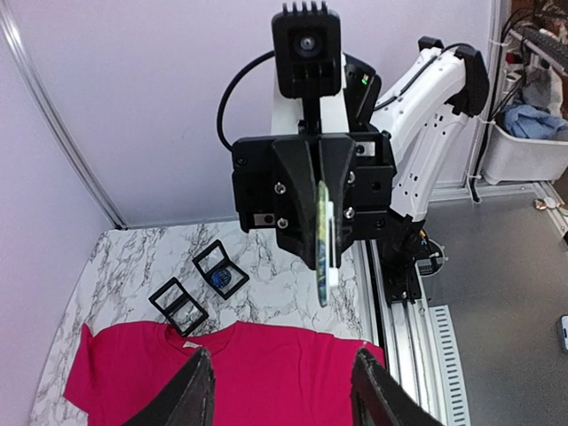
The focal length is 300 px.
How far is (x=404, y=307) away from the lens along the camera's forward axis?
1.678 ft

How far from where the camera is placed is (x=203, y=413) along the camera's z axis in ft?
0.258

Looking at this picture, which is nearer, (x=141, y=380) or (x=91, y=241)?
(x=141, y=380)

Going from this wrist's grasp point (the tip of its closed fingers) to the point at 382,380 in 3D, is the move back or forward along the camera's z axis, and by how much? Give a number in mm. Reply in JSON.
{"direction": "back", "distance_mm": 22}

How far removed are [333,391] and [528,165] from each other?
2.364ft

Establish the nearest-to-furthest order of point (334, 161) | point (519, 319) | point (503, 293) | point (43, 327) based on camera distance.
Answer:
point (334, 161) < point (519, 319) < point (503, 293) < point (43, 327)

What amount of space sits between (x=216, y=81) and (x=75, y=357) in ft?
2.197

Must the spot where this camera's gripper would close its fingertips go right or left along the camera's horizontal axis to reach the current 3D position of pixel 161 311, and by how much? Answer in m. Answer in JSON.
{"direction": "left", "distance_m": 0.232}

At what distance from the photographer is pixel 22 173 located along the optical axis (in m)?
0.524

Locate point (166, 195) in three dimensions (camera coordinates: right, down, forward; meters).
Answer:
(-0.317, -0.035, 0.792)

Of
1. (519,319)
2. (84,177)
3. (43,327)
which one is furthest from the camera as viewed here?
(84,177)

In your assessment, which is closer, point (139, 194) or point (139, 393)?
point (139, 393)

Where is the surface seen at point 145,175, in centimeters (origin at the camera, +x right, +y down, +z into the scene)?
(-36.0, -8.8, 74.7)

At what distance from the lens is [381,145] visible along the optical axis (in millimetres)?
182

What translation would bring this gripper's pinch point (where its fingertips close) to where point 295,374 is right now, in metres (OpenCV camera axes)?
(0.022, 0.219, 0.354)

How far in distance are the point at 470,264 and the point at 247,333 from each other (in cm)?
46.7

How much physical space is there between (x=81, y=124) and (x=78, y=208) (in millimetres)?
230

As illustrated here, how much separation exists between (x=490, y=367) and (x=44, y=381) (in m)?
0.912

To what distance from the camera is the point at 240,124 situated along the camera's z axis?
2.060ft

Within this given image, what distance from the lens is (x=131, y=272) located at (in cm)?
66.7

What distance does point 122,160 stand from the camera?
715mm

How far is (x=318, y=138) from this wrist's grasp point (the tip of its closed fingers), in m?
0.118

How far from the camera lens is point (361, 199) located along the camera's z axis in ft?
0.598

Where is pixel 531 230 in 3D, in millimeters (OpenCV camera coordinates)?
(593, 52, 549)

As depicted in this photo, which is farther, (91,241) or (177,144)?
(91,241)

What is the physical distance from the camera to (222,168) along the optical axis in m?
0.718

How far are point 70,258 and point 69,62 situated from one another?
0.494 m
